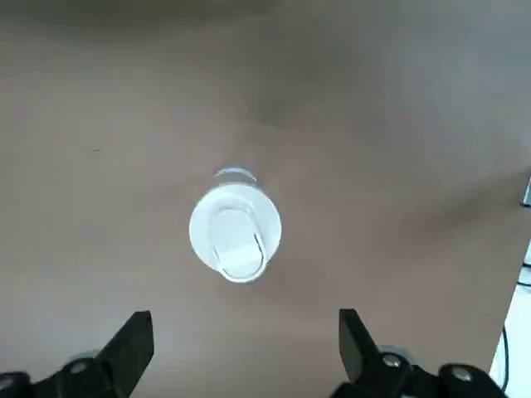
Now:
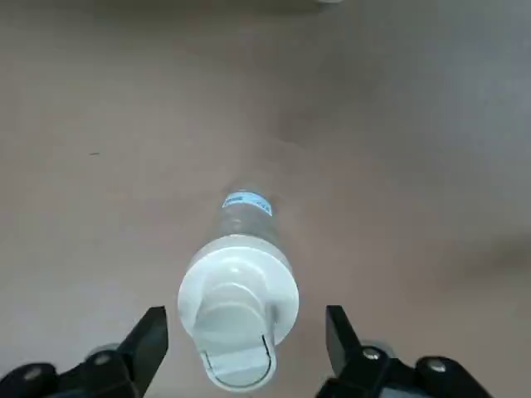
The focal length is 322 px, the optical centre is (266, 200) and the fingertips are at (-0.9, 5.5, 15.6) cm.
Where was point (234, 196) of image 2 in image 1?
[222, 172]
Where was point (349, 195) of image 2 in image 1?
[324, 166]
